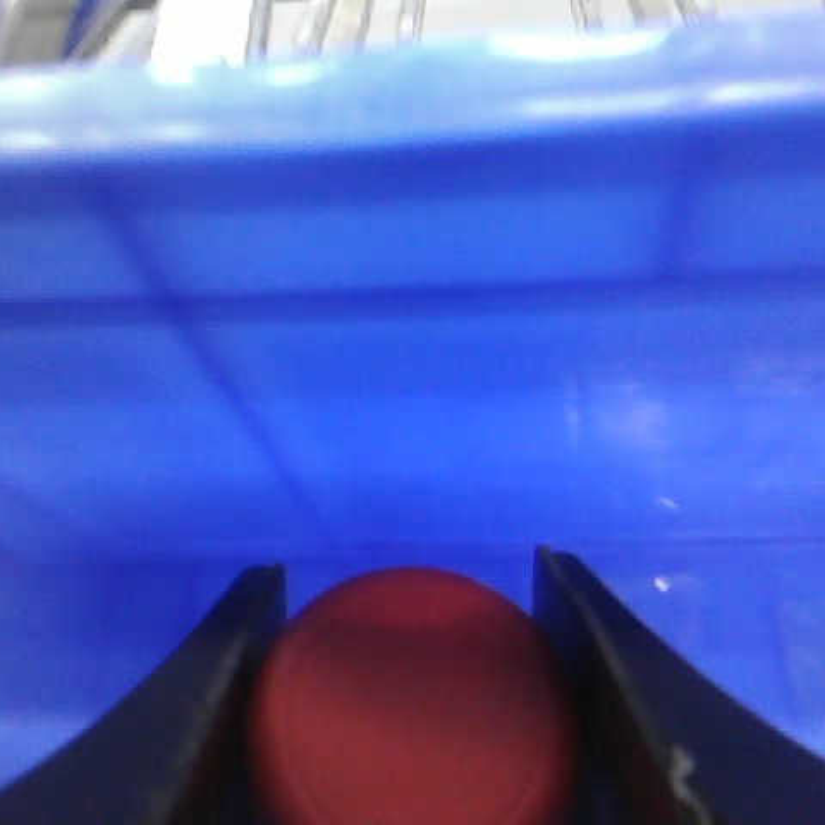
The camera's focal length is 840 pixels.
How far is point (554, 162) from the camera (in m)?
0.10
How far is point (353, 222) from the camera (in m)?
0.11
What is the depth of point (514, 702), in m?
0.09
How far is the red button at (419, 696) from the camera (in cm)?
8.9
